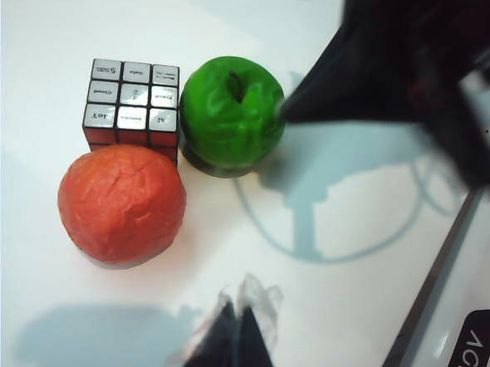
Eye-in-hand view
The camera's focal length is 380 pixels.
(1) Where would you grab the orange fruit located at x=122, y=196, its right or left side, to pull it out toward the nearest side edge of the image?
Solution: Left
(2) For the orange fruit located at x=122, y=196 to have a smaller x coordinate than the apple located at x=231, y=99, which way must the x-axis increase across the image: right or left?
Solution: Right
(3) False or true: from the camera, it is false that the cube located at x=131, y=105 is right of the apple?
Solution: True
